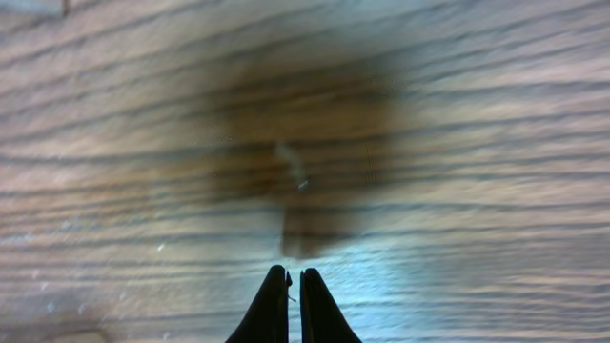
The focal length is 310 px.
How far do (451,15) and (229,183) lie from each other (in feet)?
0.26

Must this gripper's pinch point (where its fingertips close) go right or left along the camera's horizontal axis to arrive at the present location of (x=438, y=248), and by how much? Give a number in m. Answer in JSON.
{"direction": "right", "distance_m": 0.045}

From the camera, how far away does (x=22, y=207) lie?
110mm

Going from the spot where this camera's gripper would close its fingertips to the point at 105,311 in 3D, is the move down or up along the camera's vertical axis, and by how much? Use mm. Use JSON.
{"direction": "down", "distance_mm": 21}

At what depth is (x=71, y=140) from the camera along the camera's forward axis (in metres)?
0.10

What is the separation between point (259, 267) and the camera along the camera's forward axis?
0.11 meters

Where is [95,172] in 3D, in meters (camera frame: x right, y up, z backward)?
(-0.070, -0.001, -0.104)

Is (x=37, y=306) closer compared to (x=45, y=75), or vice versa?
(x=45, y=75)

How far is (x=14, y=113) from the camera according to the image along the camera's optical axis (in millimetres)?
100

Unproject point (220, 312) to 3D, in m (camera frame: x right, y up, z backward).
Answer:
(-0.031, -0.055, -0.117)

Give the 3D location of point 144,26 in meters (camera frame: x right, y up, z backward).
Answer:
(-0.045, 0.041, -0.088)

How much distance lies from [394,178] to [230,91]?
56mm

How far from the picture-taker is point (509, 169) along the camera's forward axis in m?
0.09

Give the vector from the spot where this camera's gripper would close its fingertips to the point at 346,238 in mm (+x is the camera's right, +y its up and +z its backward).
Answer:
(15, 12, -8)

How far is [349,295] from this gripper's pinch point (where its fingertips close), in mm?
25

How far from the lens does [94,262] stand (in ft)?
0.38

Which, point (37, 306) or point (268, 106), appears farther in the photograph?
point (37, 306)

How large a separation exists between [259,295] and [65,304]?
0.10 m

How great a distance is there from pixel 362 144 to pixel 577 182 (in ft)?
0.21

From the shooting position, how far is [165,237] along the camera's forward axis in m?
0.11

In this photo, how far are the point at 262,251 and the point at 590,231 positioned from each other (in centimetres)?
10.5

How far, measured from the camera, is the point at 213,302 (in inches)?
4.58

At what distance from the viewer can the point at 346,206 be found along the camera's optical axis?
0.327ft

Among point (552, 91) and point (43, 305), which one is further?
point (43, 305)

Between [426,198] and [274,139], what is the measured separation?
2.01 inches
